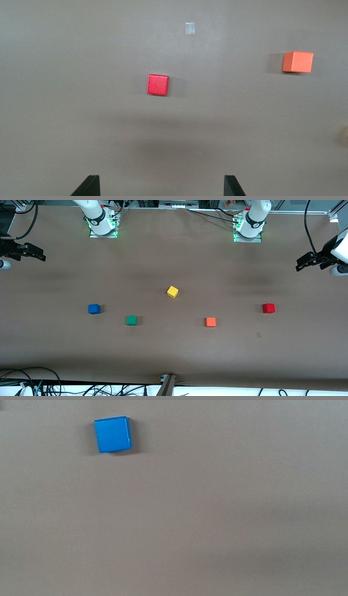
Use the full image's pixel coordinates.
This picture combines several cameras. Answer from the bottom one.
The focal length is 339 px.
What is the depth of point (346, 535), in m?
0.614
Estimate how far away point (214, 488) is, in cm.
58.8
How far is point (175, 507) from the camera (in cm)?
59.8
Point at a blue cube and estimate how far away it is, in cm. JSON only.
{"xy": [113, 434], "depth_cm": 51.7}
